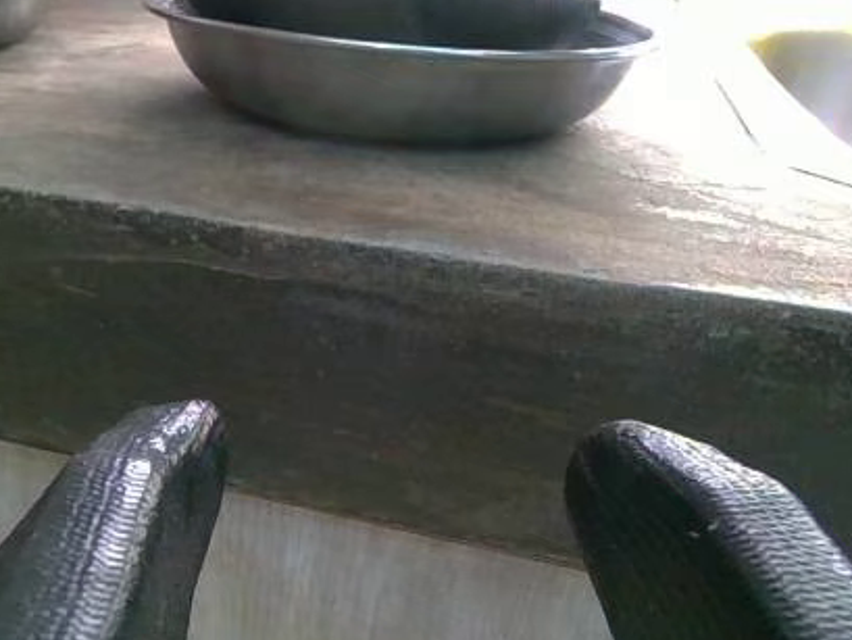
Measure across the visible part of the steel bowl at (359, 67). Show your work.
True size: about 12.7 cm
Edge pixels: (182, 57), (617, 83)
Size in pixels = sqrt((617 - 182)^2 + (83 - 57)^2) = 436 px
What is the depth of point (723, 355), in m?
0.17
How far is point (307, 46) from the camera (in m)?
0.21
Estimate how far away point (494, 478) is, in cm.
20.3
